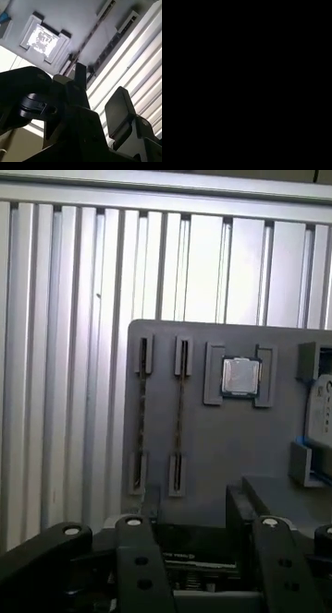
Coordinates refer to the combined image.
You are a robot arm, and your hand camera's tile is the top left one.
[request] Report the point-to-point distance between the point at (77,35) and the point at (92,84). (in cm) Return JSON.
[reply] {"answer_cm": 9.1}
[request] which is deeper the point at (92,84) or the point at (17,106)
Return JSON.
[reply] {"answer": "point at (92,84)"}
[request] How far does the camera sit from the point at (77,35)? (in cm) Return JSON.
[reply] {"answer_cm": 32.3}
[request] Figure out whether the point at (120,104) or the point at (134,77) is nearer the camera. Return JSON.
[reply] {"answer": "point at (120,104)"}
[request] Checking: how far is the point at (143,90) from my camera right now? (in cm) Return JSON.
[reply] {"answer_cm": 36.9}
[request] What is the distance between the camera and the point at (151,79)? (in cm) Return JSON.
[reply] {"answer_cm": 36.0}
